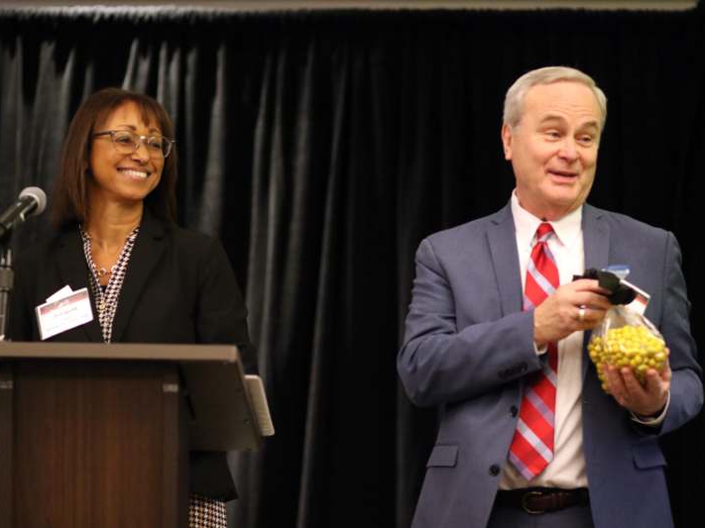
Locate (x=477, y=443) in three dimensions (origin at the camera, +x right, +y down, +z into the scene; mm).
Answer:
(264, 379, 4805)

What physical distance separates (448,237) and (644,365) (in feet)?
3.57

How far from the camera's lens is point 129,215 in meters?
5.89

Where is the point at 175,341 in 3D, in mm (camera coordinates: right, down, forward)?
(-427, 186, 5483)

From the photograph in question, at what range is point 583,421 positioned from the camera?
4738 millimetres

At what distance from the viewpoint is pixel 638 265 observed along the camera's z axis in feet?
16.5

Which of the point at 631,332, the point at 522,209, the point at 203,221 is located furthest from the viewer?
the point at 203,221

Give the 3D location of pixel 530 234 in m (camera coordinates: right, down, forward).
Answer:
(0.41, -0.07, 5.20)

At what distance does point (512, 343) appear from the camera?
4736 mm

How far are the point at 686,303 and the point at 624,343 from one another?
0.71 m

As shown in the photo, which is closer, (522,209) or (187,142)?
(522,209)

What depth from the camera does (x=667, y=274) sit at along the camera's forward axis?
505 centimetres

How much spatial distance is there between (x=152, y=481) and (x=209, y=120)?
205 inches

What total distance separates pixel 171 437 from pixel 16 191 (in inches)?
209

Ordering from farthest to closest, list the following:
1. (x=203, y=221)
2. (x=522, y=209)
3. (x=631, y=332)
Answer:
(x=203, y=221), (x=522, y=209), (x=631, y=332)

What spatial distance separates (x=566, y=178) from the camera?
5164 millimetres

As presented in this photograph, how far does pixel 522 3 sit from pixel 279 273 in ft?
4.85

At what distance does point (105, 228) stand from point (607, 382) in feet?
5.90

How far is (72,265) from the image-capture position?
5610 millimetres

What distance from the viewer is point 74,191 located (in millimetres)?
5888

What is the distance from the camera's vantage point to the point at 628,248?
508 centimetres

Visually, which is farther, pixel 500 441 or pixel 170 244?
pixel 170 244
